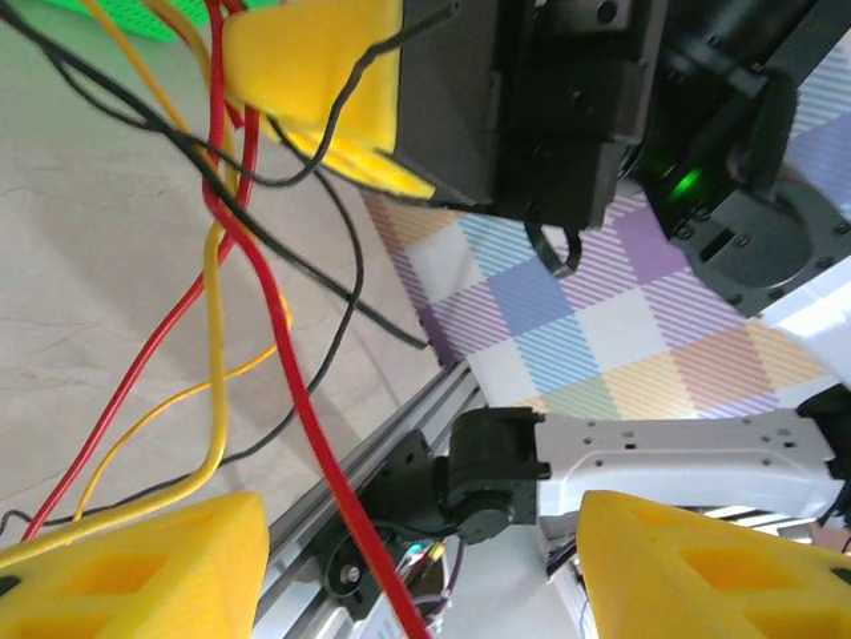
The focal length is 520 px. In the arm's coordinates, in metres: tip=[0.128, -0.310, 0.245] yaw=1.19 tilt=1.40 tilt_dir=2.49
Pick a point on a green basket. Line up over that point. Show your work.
Green basket: at (134, 20)
Spot straight below the gripper: left of the image
Error right in the image: about -0.101 m (measured in the arm's xy plane; from this camera angle, the point appears right of the landing spot)
Error up in the image: about 0.389 m
Image right, in the arm's axes = (cos(yaw), sin(yaw)) = (cos(1.19), sin(1.19)) = (0.372, 0.928)
Image up, in the arm's axes = (-sin(yaw), cos(yaw)) = (-0.928, 0.372)
Move = error right * image right + error up * image up = -0.101 * (0.372, 0.928) + 0.389 * (-0.928, 0.372) = (-0.399, 0.051) m
Goal = tip + move = (0.128, -0.310) + (-0.399, 0.051) = (-0.271, -0.259) m
Distance to move = sqrt((-0.399)^2 + 0.051^2) = 0.402 m
Lined up already (within 0.02 m)? 0.402 >= 0.02, so no
